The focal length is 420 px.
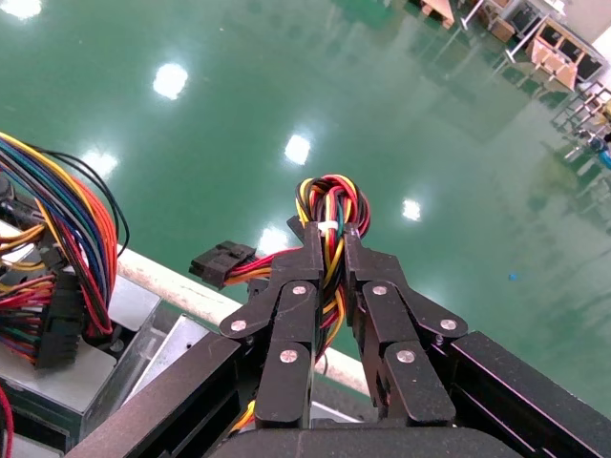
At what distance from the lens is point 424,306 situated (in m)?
0.108

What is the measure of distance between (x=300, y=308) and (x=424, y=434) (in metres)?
0.047

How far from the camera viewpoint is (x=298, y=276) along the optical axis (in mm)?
121

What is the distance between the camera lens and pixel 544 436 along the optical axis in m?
0.077

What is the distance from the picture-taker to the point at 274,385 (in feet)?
0.265

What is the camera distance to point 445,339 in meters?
0.097

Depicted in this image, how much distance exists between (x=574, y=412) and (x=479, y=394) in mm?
18

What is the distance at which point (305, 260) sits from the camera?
13.1 cm

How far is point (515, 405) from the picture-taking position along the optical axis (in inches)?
3.21

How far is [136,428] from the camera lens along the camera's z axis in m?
0.072

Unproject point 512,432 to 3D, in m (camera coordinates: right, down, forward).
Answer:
(0.042, 0.041, 0.084)

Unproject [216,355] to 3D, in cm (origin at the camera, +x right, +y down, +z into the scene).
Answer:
(-2.0, 2.8, 9.0)

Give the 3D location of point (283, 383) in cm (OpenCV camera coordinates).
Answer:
(-0.4, 3.0, 8.1)

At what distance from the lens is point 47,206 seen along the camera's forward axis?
0.607 feet

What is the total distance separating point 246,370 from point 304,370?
0.020 metres
